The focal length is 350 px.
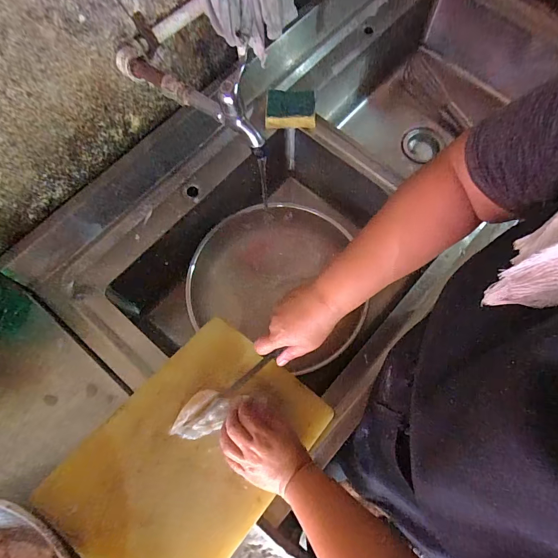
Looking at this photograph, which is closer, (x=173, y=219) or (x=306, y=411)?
(x=306, y=411)

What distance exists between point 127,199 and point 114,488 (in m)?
0.48

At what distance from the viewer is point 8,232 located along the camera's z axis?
0.60 meters

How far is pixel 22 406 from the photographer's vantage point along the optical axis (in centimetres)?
56.2

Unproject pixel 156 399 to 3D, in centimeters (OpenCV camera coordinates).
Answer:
(-18.8, 18.9, 54.2)

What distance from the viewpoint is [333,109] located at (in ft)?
3.30

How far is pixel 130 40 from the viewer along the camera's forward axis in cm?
57.1

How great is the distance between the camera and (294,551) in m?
0.47

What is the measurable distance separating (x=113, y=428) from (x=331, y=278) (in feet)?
1.24

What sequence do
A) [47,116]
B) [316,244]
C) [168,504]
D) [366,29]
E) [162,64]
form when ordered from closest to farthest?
[168,504] → [47,116] → [162,64] → [316,244] → [366,29]

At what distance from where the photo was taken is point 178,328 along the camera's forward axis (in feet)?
2.63

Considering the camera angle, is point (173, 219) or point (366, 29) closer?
point (173, 219)

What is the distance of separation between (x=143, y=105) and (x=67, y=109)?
132 mm

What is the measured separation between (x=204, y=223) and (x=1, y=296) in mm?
369

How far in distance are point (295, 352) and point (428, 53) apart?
980 millimetres

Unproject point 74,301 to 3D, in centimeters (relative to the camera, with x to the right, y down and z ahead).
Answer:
(-34.8, 4.2, 62.3)

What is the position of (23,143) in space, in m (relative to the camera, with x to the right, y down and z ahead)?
(-0.362, -0.188, 0.547)

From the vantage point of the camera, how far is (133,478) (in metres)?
0.48

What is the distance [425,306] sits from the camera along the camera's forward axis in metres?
0.61

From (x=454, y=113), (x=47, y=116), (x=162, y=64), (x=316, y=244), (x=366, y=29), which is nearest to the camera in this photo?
(x=47, y=116)

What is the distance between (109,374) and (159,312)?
22.7 cm

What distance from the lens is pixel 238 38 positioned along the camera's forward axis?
0.63 meters

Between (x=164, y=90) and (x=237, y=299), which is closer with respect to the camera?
(x=164, y=90)
